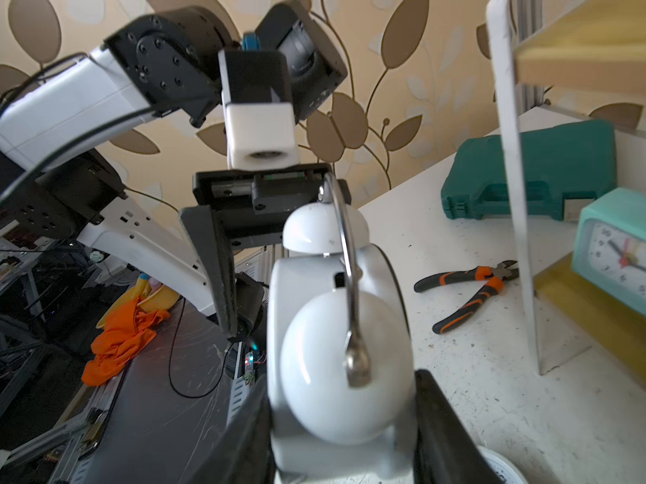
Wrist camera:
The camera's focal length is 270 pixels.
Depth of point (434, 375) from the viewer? It's roughly 0.358 m from the lens.
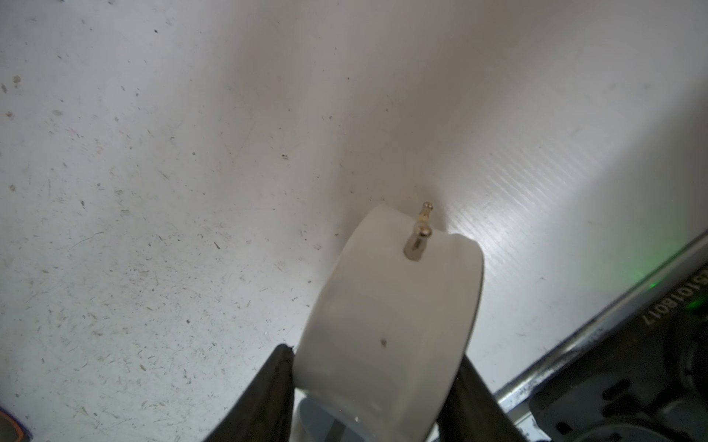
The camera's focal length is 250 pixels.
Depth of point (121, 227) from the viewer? It's roughly 0.187 m from the lens.
